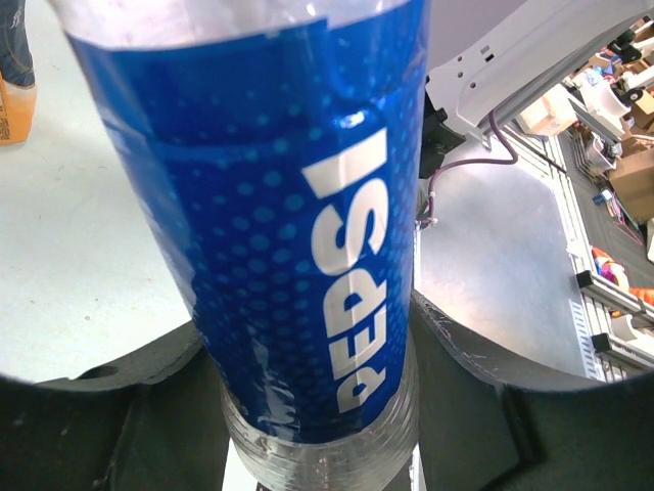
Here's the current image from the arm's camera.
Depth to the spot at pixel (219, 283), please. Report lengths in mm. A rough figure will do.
66
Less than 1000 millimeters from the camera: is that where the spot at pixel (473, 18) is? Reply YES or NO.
YES.
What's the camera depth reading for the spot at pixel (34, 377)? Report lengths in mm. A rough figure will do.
271
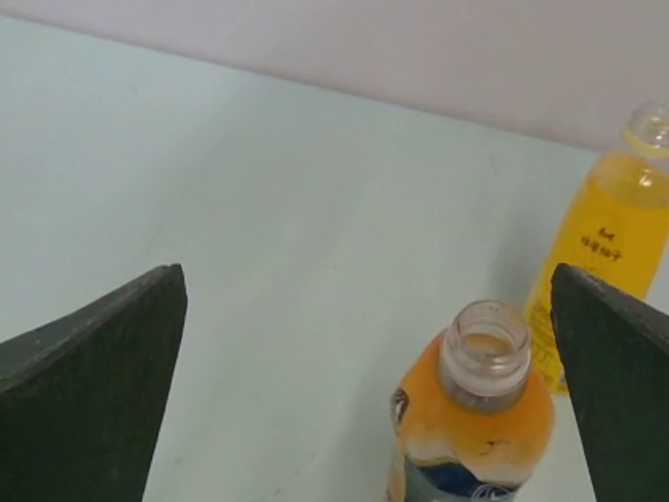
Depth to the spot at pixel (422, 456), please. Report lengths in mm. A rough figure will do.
251
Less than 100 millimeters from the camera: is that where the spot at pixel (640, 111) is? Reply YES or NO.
NO.
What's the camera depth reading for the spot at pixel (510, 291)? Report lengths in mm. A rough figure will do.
497
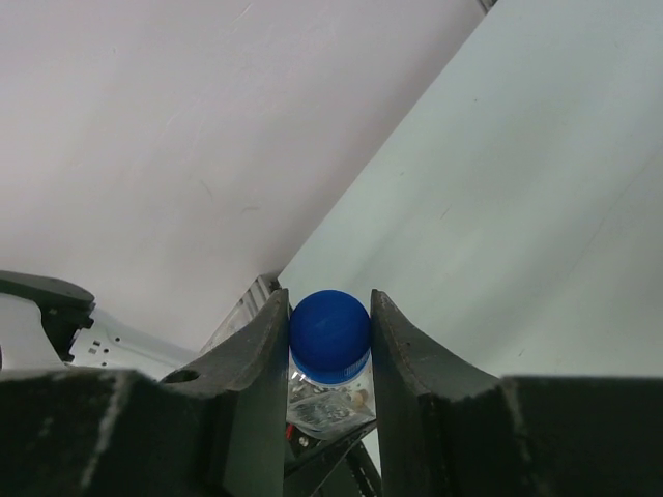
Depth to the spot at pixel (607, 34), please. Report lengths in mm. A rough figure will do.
550
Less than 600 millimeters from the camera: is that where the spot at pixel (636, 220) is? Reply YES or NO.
YES.
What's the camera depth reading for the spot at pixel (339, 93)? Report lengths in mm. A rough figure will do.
777
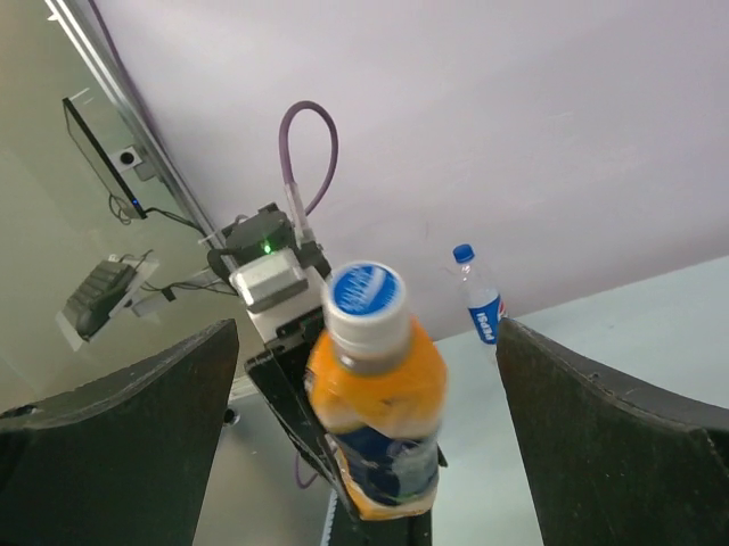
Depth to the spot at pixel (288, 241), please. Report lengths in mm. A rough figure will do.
361
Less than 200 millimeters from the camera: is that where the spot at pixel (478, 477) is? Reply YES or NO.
NO.
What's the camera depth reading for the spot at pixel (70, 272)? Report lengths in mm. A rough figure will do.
1016
